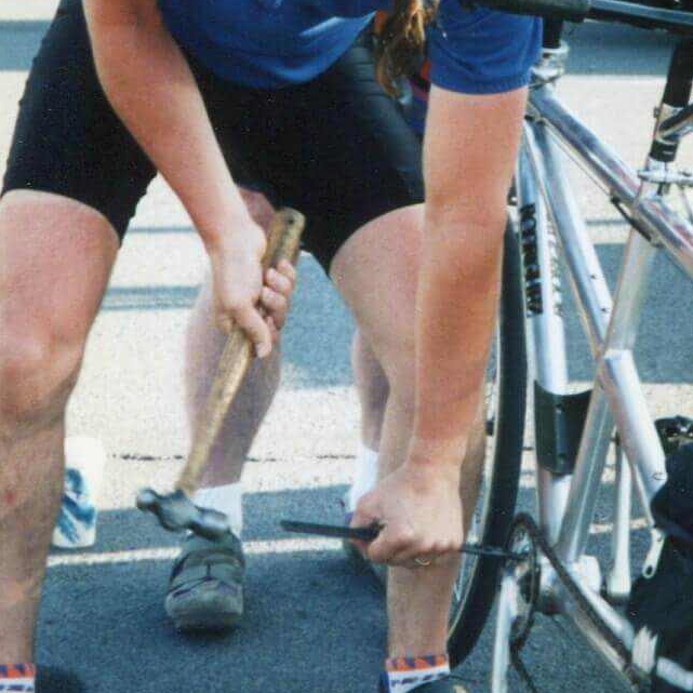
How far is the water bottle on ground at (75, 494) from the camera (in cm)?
420.7
